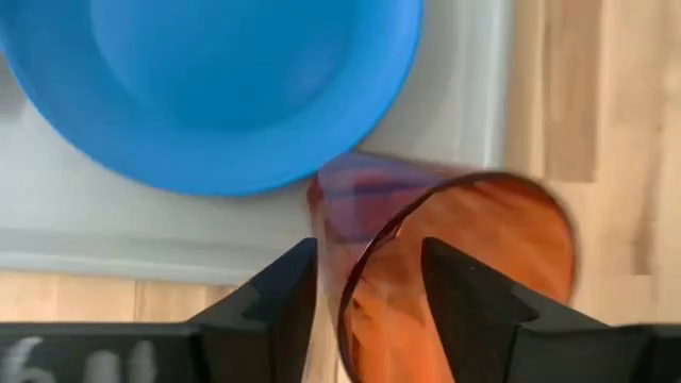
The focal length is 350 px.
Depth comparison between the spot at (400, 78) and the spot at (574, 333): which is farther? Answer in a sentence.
The spot at (400, 78) lies farther out.
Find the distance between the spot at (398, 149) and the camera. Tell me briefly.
8.9 inches.
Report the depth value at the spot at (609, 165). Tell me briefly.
9.4 inches.
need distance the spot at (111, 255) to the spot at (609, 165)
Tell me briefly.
12.8 inches or so.
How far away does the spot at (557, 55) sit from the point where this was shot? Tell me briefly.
Roughly 9.4 inches.
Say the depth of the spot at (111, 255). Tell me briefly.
About 7.6 inches.
